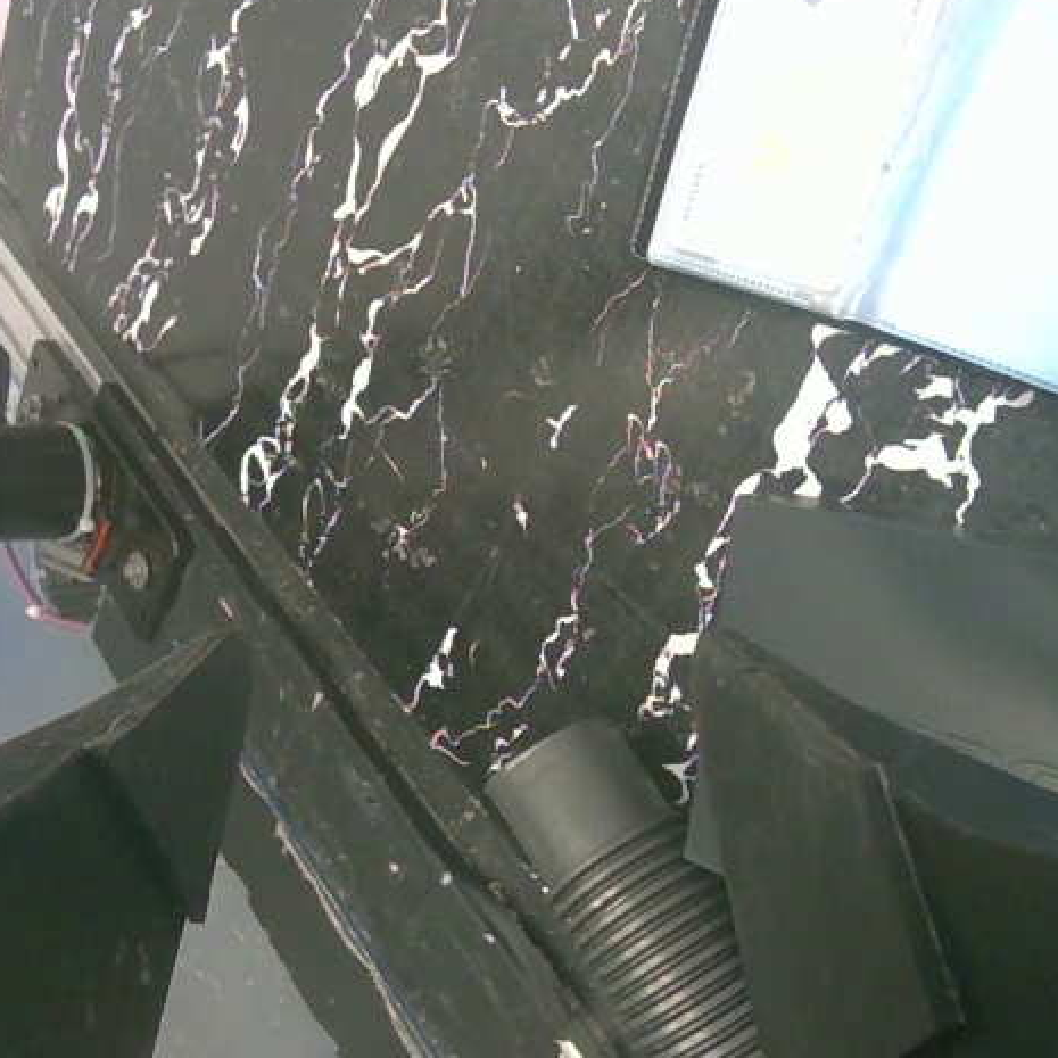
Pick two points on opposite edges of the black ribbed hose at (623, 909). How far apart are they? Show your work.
Real span ≈ 3.9 cm
Edge pixels: (574, 936), (701, 869)
Span in pixels = √((701 - 574)² + (936 - 869)²) = 144 px
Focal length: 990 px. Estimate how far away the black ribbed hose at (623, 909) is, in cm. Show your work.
Distance from the camera = focal length · real span / span in pixels = 990 · 3.9 / 144 = 26.8 cm
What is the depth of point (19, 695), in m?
0.645
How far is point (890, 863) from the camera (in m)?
0.078
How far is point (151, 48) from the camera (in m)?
0.484
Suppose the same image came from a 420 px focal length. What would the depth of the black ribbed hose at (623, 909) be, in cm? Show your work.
Distance from the camera = focal length · real span / span in pixels = 420 · 3.9 / 144 = 11.4 cm
